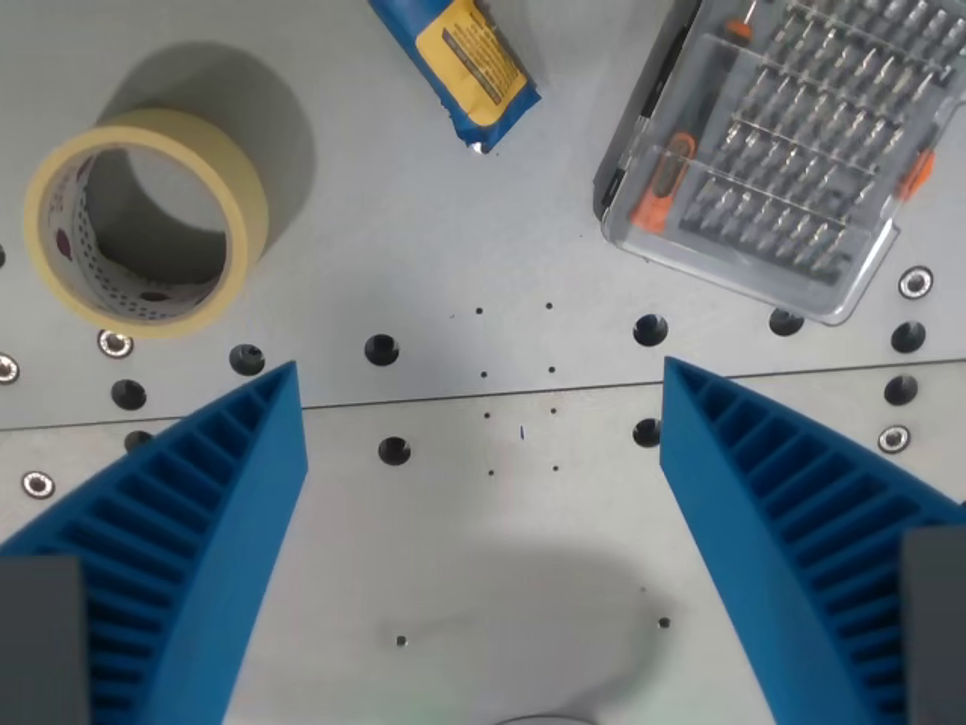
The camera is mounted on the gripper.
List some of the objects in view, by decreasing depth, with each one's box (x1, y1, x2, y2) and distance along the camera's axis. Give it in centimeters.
screwdriver bit set case: [602, 0, 966, 325]; 41.9 cm
beige masking tape roll: [24, 109, 269, 338]; 41.4 cm
blue yellow snack wrapper: [370, 0, 540, 153]; 39.0 cm

